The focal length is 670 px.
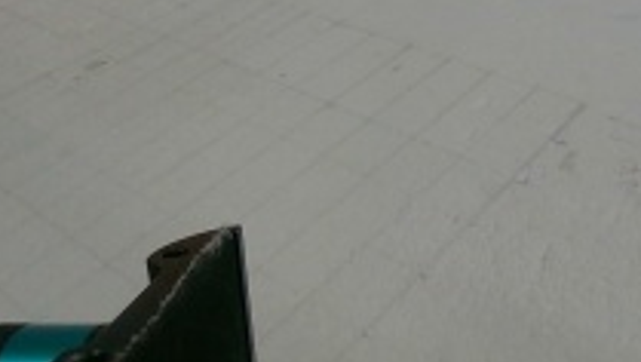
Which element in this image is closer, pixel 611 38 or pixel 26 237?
pixel 26 237

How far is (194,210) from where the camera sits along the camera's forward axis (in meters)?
0.217

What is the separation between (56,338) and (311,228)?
124mm

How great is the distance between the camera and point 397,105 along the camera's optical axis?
242 millimetres

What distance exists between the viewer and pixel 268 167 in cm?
22.7

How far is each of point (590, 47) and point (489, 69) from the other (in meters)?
0.042

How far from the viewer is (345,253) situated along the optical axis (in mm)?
190

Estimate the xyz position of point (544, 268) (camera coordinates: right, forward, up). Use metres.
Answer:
(0.060, 0.172, -0.023)

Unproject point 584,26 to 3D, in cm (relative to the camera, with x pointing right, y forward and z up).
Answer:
(10.8, 26.5, 6.4)

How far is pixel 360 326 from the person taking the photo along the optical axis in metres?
0.169

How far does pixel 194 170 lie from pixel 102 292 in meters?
0.054

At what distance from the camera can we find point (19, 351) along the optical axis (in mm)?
79

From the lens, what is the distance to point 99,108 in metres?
0.272

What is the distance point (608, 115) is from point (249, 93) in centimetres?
13.2

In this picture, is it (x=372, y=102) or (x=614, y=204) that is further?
(x=372, y=102)

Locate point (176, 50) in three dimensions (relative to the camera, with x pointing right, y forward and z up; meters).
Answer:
(-0.059, 0.299, 0.054)

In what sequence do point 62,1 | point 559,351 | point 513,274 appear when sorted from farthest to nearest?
point 62,1, point 513,274, point 559,351

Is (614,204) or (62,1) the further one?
(62,1)

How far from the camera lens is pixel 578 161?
7.99 inches

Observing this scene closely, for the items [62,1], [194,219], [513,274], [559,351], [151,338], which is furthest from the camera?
[62,1]

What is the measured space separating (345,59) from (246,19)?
62 mm

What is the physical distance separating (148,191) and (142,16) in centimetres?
13.1

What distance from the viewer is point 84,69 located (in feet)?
0.979
